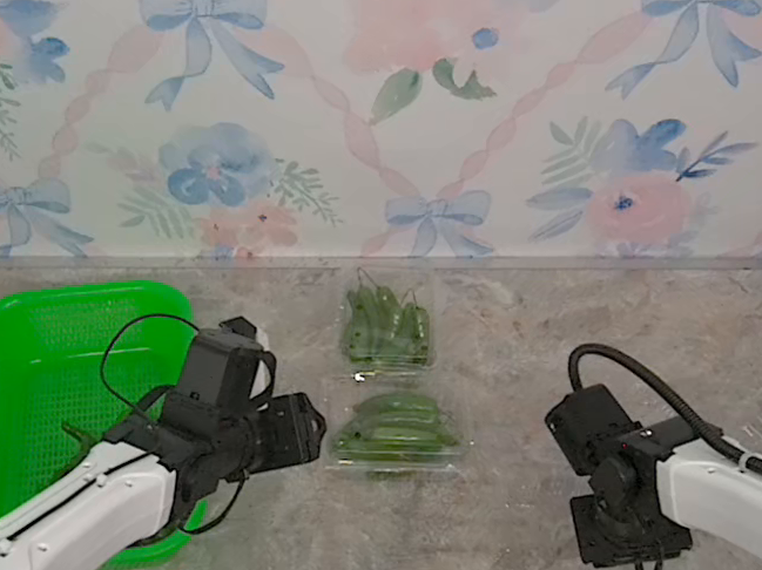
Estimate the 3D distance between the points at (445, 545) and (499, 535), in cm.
6.2
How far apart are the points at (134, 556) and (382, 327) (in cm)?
61.4
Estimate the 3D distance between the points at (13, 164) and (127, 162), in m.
0.15
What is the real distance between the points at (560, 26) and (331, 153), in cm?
30.9
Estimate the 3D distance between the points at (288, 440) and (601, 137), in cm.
61.2
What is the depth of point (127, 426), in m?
0.68
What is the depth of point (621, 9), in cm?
98.4
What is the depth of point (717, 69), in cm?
104.0
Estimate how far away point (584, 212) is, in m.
1.21
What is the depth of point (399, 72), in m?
1.04
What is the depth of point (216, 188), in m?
1.17
